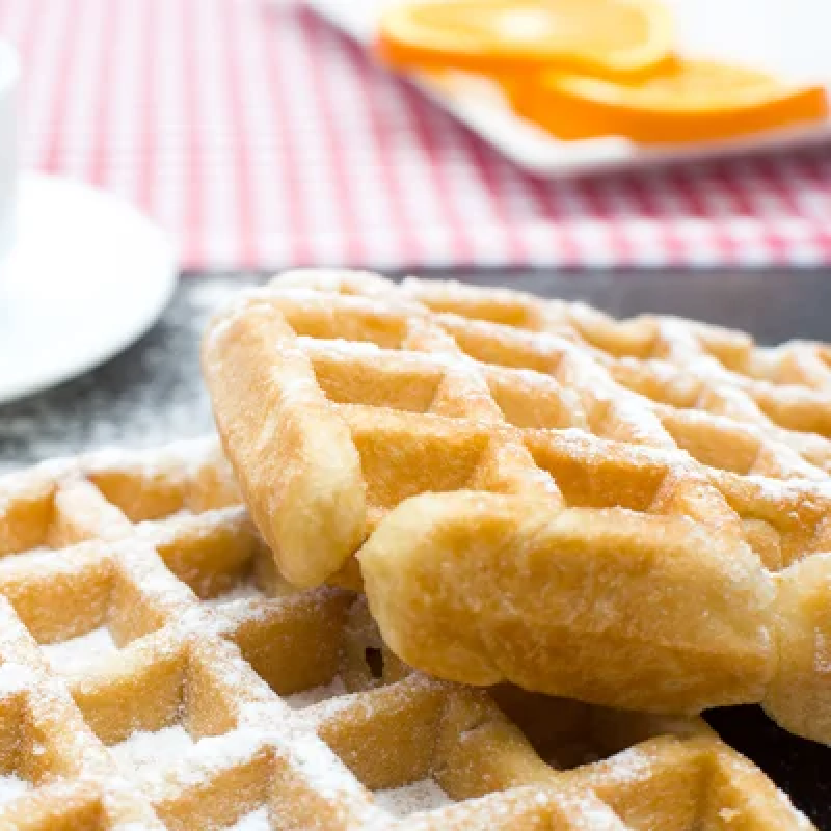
(1) What is the true length of the orange slice at x=665, y=102, not its size in pixels? Measure in meters.
Solution: About 0.073 metres.
(2) Tell me the distance from the viewpoint to the orange slice at x=665, y=102. Measure in meters.
Solution: About 0.508 metres.
